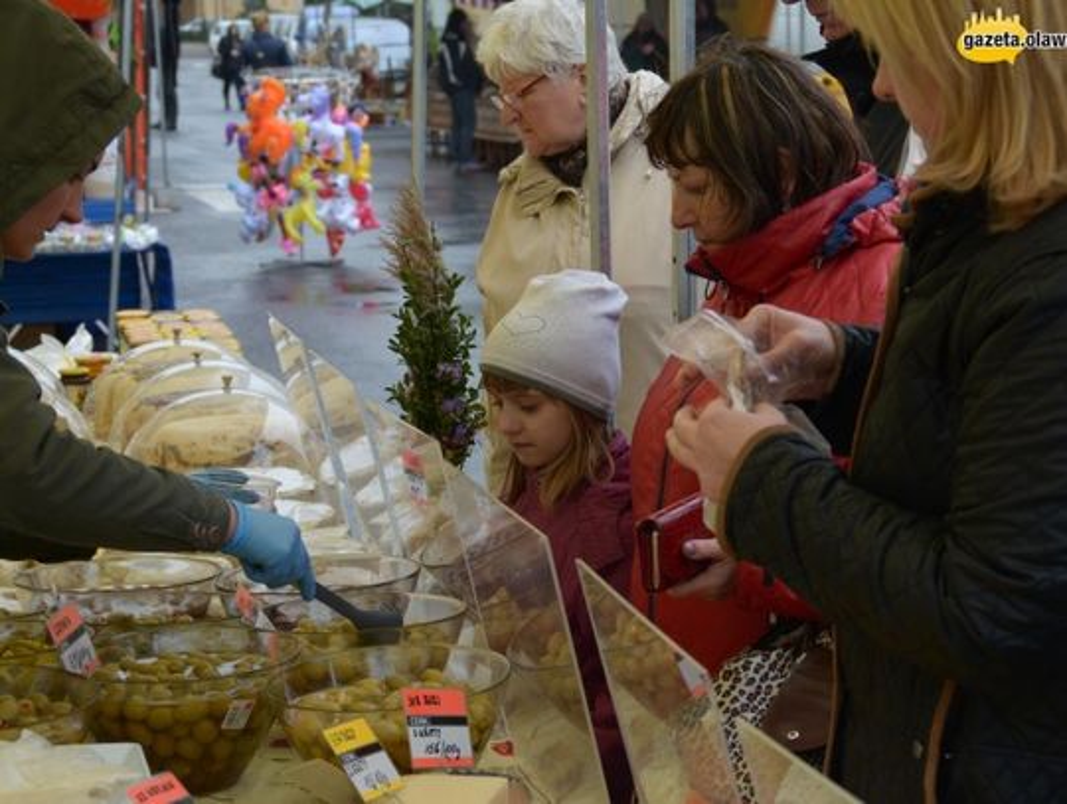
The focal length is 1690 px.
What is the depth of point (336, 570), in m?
2.527
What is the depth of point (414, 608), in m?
2.352
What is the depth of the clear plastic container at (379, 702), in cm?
204.3
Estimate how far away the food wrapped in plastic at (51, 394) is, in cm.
422.3
